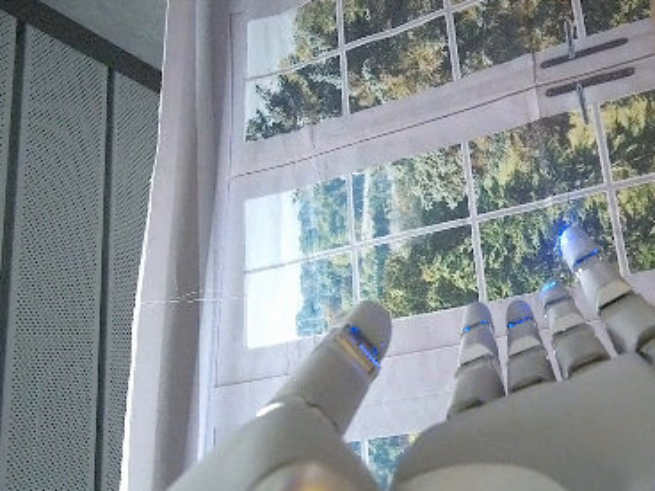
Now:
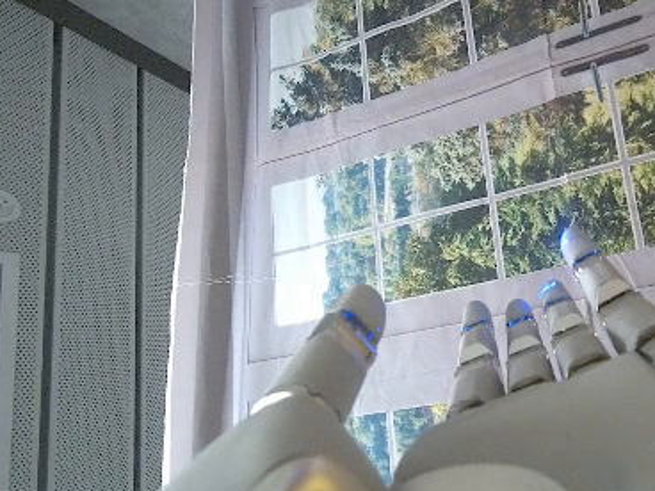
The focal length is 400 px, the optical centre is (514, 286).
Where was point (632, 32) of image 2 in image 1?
[618, 55]
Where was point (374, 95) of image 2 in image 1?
[354, 108]
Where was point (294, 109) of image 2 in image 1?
[270, 120]
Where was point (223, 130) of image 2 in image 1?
[194, 140]
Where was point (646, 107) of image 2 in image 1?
[632, 131]
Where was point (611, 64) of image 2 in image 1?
[596, 86]
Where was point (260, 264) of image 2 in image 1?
[231, 282]
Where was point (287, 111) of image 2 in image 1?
[262, 122]
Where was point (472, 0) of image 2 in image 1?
[456, 16]
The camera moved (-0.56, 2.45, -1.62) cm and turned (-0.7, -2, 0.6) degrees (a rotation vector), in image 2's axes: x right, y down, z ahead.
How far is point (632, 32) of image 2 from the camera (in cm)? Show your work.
Same point in image 1: (618, 55)
Lens distortion: small, but non-square pixels can throw off triangulation
Estimated depth ≈ 57.4 cm
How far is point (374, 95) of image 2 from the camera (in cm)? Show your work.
Same point in image 1: (354, 108)
Lens distortion: small, but non-square pixels can throw off triangulation
Estimated depth ≈ 68.1 cm
